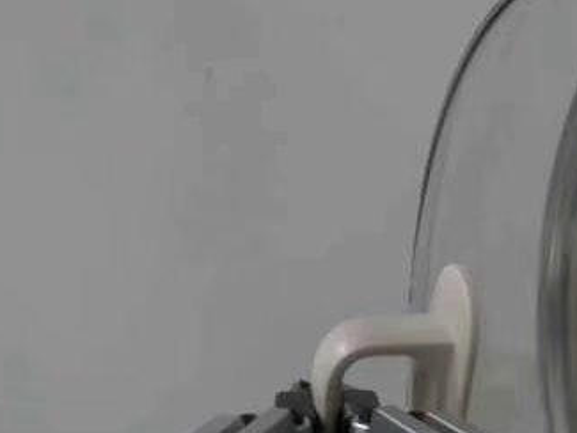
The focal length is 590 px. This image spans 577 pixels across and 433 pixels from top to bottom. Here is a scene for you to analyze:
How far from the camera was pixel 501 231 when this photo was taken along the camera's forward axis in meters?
0.523

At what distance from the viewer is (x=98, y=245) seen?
21.31 inches

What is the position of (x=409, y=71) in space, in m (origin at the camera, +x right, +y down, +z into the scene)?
(0.107, -0.127, 0.529)

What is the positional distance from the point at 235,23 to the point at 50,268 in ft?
0.922

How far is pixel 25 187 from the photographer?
54.8cm

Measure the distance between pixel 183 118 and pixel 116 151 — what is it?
0.070 m

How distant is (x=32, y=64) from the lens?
548mm

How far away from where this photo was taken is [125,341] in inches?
21.13

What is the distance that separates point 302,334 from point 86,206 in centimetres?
23.2

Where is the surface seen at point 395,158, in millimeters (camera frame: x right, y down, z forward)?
(95, -50, 528)

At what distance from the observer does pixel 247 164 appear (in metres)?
0.533

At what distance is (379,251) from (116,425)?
0.293m

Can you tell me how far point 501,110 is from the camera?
52.8 centimetres

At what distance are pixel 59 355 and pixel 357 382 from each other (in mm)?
281

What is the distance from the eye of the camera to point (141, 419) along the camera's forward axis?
53.3cm

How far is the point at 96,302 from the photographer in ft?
1.772

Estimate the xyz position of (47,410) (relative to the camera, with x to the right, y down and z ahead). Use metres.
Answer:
(-0.230, 0.185, 0.542)

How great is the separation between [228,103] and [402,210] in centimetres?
18.3
